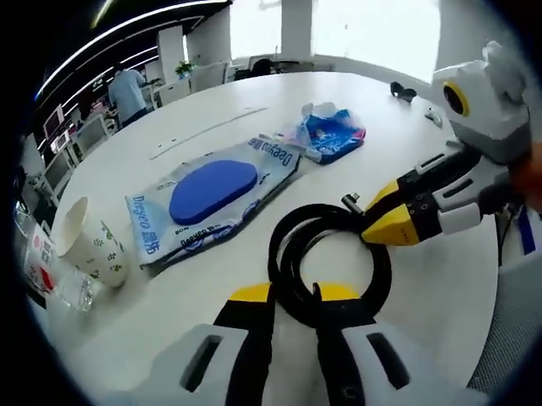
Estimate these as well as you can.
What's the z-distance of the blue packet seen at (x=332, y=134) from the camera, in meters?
~0.269 m

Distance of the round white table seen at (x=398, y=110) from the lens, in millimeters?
~483 mm

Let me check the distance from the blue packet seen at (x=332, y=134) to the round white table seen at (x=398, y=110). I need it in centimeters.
~45.1 cm

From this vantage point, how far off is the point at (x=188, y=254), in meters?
~0.145 m

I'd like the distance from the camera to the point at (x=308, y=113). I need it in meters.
~0.227 m

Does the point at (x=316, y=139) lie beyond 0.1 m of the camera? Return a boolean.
true

